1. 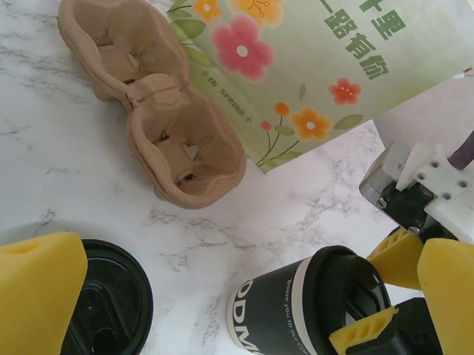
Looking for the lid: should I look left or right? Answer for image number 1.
Left.
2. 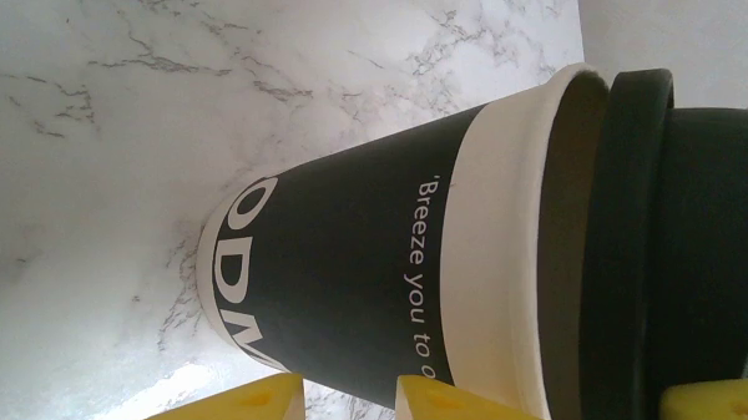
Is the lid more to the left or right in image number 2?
Right.
